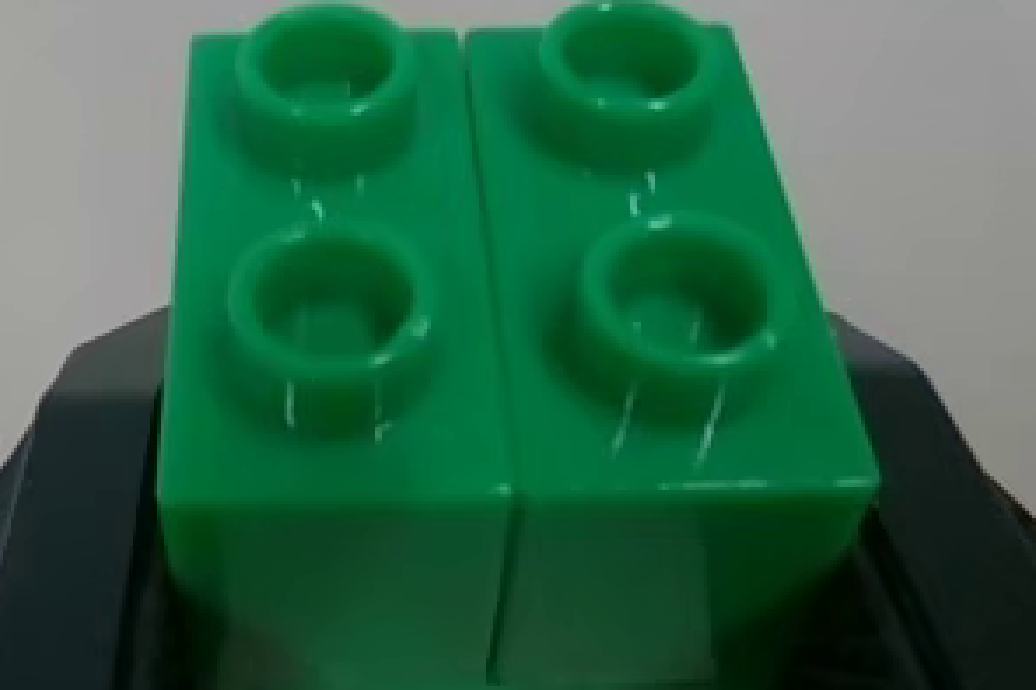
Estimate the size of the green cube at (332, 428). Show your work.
Actual size ~ 3.7 cm
Endpoints: (320, 5), (340, 687)
Apparent size = sqrt((340 - 320)**2 + (687 - 5)**2) = 682 px
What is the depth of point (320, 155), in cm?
7.4
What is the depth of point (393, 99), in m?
0.074
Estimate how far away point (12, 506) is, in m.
0.070
